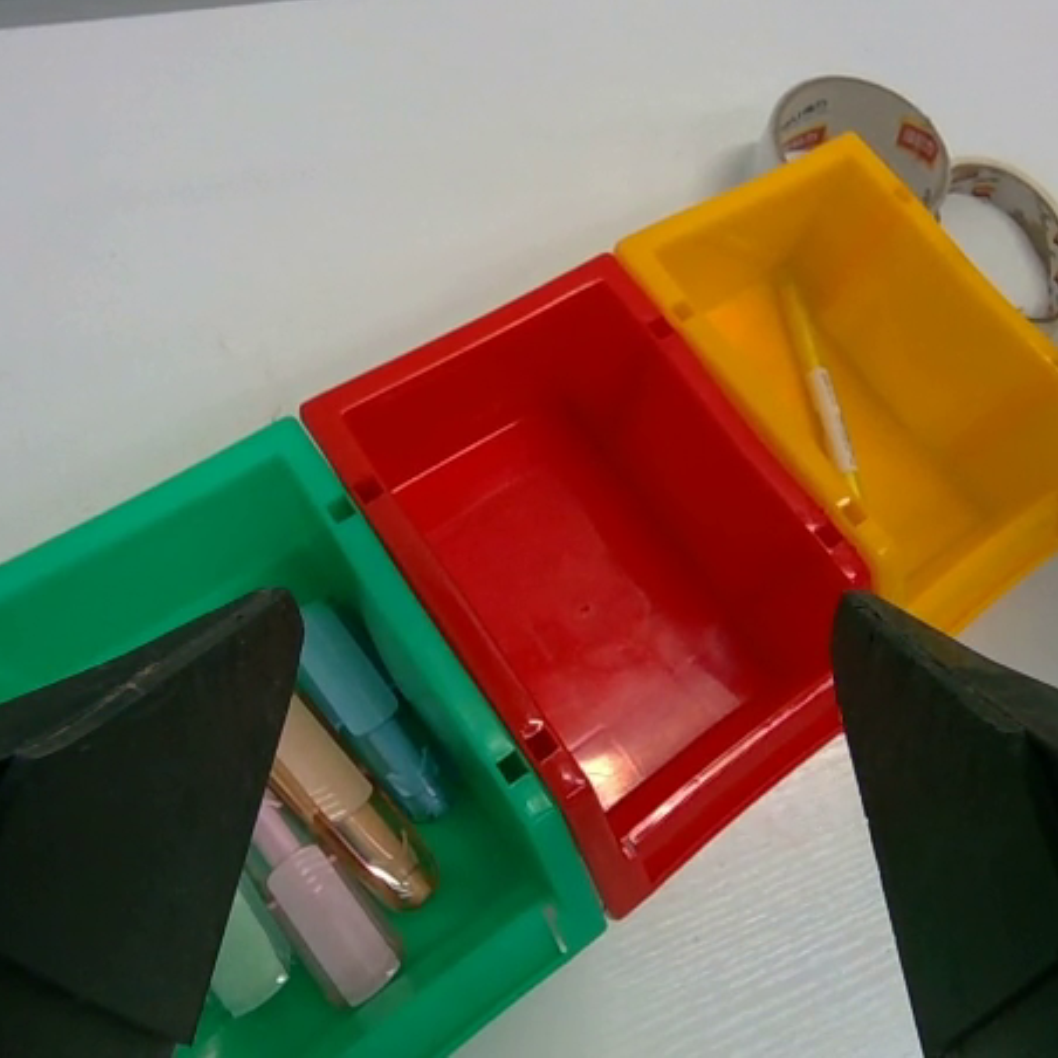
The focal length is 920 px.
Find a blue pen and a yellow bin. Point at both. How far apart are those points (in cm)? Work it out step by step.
Blue pen: at (342, 684), depth ≈ 30.6 cm
Yellow bin: at (967, 408), depth ≈ 35.8 cm
Offset across the image ≈ 25.1 cm
Depth offset = 35.8 − 30.6 = 5.2 cm
Total distance = √(offset across the image² + depth offset²) = √(25.1² + 5.2²) = 25.6 cm
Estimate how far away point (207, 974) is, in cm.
11.6
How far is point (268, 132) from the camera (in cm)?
39.9
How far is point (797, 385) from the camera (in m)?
0.395
